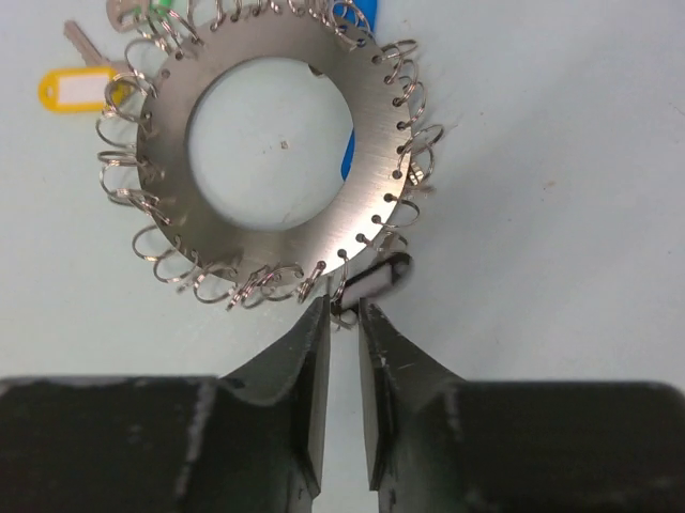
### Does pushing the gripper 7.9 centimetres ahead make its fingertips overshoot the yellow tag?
No

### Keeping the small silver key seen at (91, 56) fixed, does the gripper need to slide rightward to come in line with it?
No

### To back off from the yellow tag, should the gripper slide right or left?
right

